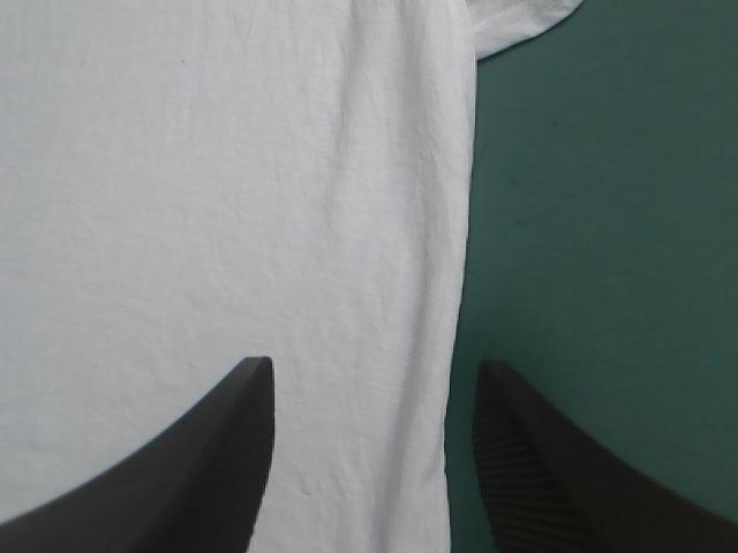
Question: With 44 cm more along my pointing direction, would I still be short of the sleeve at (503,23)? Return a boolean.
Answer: false

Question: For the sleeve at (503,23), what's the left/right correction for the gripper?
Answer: right 7.1 cm

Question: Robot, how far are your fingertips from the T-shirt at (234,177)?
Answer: about 22.5 cm

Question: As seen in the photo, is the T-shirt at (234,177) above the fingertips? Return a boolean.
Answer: true

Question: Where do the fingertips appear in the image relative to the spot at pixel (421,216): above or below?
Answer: below

